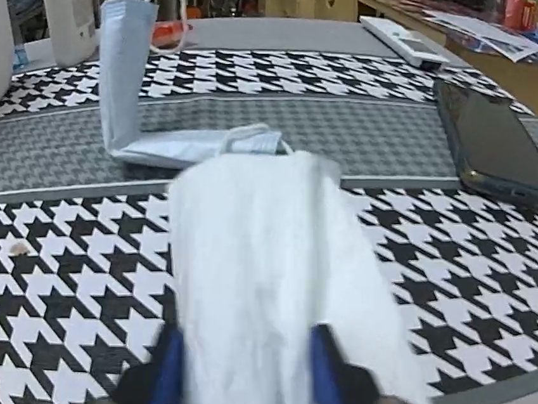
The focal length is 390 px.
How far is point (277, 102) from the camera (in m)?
0.28
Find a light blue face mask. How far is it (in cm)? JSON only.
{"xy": [130, 88], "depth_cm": 19.7}
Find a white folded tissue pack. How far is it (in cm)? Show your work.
Location: (276, 285)
Edges: (177, 312), (394, 298)
Size in pixels = √((394 − 177)² + (312 − 298)²) = 217 px
Physical size ≈ 7.4 cm
Distance = focal length × physical size ÷ size in pixels = 390 × 7.4 ÷ 217 = 13.3 cm
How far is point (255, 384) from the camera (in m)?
0.10
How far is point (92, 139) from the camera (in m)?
0.24
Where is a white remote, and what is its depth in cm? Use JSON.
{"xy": [403, 40], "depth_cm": 38.1}
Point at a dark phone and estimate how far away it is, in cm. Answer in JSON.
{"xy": [498, 145], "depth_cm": 21.9}
